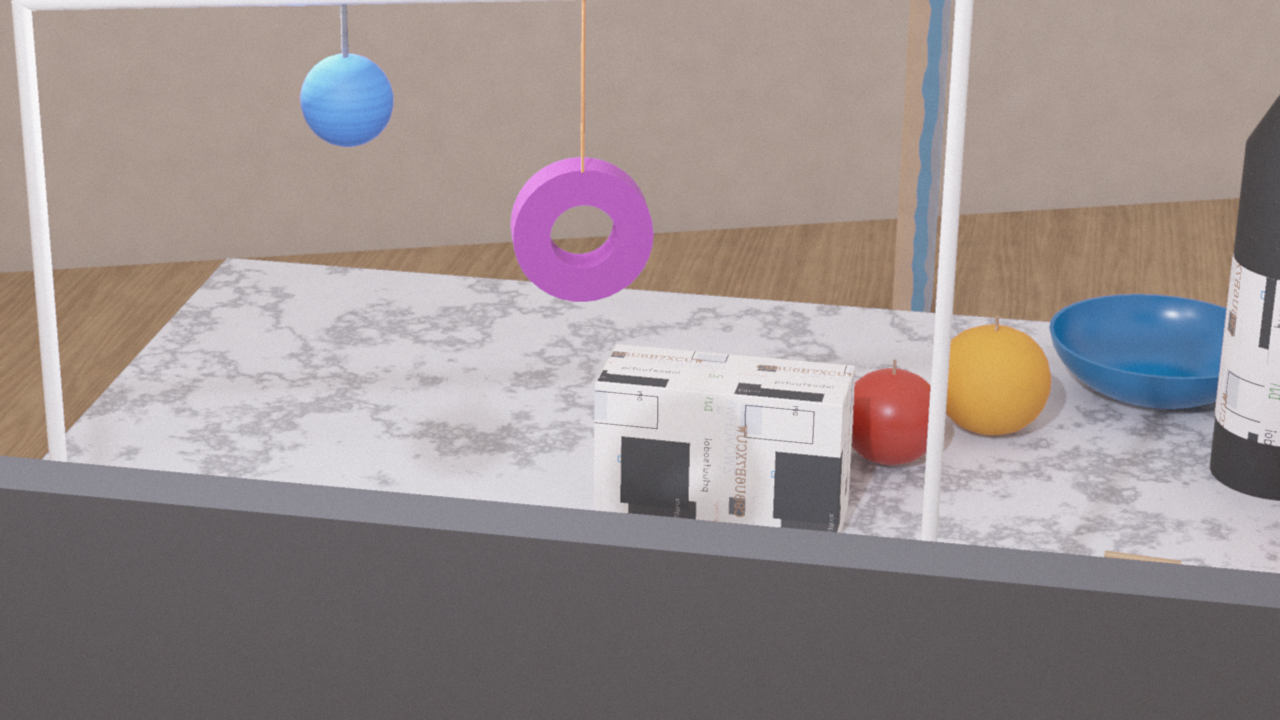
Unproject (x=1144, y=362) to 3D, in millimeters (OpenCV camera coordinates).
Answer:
(376, 2, 1911)

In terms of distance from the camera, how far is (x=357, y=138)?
117.7 cm

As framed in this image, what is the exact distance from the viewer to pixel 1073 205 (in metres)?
4.93

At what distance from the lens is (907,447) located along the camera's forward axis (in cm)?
172.1

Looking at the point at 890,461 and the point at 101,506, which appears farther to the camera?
the point at 890,461

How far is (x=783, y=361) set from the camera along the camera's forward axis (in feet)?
5.42

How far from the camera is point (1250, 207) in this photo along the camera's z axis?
165.6 centimetres

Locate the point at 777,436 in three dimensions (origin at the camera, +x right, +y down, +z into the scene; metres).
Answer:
(0.086, 0.048, 1.608)

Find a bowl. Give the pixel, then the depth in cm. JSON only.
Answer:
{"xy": [1143, 348], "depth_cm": 192.3}

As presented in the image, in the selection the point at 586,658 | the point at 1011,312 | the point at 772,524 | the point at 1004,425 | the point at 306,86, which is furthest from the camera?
the point at 1011,312

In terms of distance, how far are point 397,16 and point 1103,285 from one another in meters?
1.34

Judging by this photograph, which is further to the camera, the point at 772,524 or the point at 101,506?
the point at 772,524

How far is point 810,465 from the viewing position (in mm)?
1611

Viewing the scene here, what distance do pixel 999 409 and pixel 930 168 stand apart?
255.7cm

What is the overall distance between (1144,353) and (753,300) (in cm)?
31.0

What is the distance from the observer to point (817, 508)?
5.320ft

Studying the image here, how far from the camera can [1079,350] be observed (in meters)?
1.90

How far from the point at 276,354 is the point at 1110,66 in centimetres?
318.9
